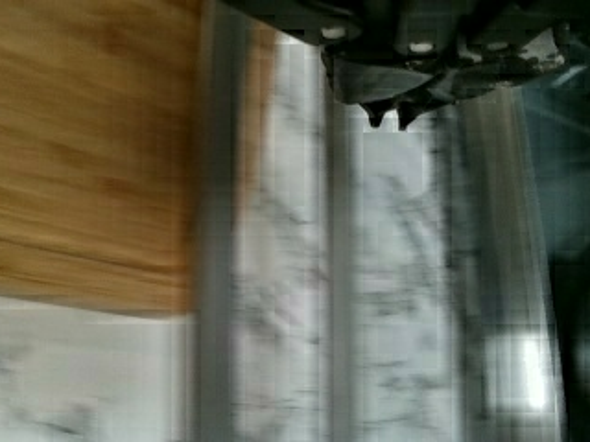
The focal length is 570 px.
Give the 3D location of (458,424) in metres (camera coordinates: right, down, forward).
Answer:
(0.091, 0.113, 0.319)

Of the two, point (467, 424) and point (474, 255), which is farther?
point (474, 255)

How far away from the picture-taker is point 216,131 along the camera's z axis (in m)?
0.24

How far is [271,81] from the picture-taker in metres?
0.28

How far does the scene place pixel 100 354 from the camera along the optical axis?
0.22 meters

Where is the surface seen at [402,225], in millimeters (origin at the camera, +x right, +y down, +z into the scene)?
(62, 3, 329)

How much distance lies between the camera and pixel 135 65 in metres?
0.23

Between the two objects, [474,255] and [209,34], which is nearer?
[209,34]

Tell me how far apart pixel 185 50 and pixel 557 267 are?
25.7cm

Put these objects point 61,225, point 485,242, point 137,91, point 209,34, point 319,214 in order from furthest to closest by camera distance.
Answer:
point 485,242 > point 319,214 > point 209,34 > point 137,91 > point 61,225

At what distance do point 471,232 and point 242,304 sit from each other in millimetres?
168

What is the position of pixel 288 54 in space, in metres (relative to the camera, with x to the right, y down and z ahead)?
(-0.004, -0.092, 0.312)

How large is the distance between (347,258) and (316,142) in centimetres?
6.5

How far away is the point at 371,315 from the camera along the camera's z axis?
30.2cm

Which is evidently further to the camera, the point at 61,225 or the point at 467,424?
the point at 467,424

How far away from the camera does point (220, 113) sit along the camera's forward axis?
243 mm

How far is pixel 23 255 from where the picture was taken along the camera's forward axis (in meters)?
0.19

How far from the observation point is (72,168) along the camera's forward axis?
20.9 cm

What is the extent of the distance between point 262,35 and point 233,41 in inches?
0.87

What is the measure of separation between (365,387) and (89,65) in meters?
0.20

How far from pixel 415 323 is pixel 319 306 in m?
0.06

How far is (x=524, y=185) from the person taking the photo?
33.5 cm

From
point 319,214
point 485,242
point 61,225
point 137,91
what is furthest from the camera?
point 485,242
